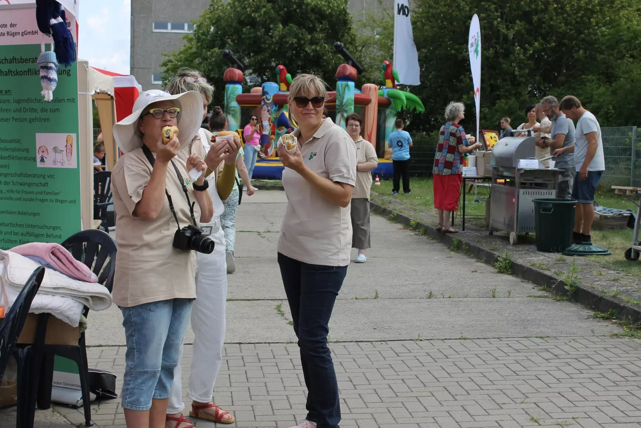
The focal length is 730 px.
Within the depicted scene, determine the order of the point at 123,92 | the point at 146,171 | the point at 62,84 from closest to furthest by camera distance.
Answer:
the point at 146,171
the point at 62,84
the point at 123,92

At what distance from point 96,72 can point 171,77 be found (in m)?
7.10

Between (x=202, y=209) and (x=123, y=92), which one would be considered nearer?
(x=202, y=209)

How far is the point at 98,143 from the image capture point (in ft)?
49.1

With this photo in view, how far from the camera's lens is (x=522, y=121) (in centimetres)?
2852

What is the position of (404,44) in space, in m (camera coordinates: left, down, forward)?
(-2.87, -5.79, 24.88)

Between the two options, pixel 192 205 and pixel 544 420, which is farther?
pixel 544 420

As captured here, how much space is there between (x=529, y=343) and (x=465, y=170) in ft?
18.8

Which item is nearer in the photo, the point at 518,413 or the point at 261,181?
the point at 518,413

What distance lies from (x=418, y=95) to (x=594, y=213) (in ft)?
77.7

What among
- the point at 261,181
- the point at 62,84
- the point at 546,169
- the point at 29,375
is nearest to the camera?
the point at 29,375

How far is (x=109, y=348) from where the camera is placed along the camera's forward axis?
5469 millimetres

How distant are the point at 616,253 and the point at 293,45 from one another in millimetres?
30032

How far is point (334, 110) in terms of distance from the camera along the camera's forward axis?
83.9 ft

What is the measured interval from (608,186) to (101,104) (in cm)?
1330

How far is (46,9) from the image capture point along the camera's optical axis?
4328 millimetres

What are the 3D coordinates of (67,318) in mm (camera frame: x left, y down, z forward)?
(1283, 532, 3691)

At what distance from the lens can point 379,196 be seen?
19000 millimetres

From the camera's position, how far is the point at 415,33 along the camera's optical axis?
3406cm

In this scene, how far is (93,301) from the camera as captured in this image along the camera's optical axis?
3807 millimetres

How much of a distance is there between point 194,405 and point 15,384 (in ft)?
3.41

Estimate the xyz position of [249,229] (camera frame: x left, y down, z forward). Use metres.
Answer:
(1.27, 0.29, 13.14)

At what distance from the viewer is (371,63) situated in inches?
1779
